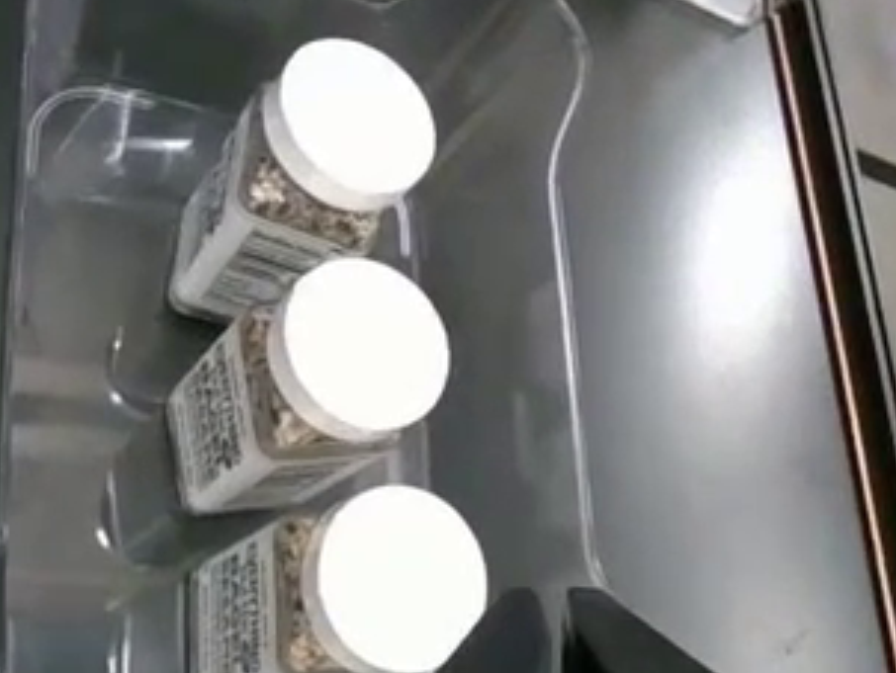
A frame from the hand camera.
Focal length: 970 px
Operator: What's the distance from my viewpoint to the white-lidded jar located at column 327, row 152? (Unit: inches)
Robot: 10.0 inches.
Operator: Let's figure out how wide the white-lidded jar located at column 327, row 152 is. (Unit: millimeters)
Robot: 50 millimeters.
